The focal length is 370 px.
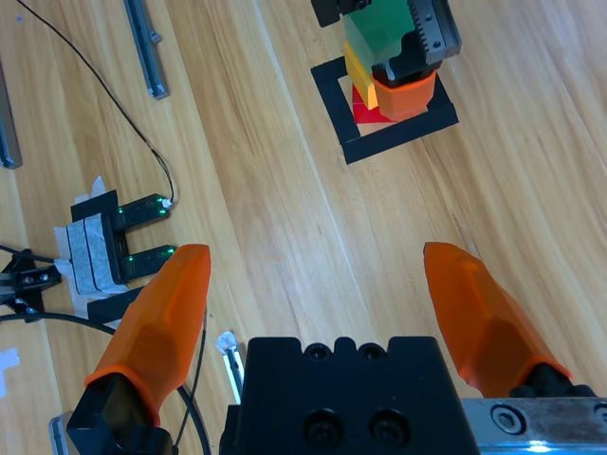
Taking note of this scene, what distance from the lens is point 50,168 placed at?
1.307ft

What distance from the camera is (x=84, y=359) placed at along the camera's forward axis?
0.364m

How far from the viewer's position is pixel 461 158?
1.035 feet

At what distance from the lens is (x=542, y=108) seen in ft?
1.006

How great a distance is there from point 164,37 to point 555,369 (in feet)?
1.434

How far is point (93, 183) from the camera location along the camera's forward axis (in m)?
0.385

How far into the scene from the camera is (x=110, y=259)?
0.350 m

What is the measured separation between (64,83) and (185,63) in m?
0.146

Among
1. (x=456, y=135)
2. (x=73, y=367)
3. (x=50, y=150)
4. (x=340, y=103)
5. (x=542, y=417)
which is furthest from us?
(x=50, y=150)

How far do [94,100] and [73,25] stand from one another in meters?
0.099

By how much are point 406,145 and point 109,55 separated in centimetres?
33.1

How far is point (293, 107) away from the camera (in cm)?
35.1

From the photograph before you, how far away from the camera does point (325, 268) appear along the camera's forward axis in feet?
1.076

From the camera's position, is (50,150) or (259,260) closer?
(259,260)

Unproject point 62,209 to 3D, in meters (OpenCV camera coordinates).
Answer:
(-0.255, -0.027, 0.390)

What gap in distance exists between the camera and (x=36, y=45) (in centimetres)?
42.1

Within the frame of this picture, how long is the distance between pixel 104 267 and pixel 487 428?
358mm

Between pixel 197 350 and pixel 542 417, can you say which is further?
pixel 197 350

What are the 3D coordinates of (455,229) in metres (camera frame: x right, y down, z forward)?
(0.127, -0.005, 0.310)

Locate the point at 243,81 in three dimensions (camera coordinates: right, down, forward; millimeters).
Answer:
(-59, -151, 365)

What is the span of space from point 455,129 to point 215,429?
34.0 cm

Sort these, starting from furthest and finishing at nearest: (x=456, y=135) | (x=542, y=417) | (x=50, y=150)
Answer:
(x=50, y=150) → (x=456, y=135) → (x=542, y=417)

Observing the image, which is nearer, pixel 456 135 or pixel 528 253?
pixel 528 253
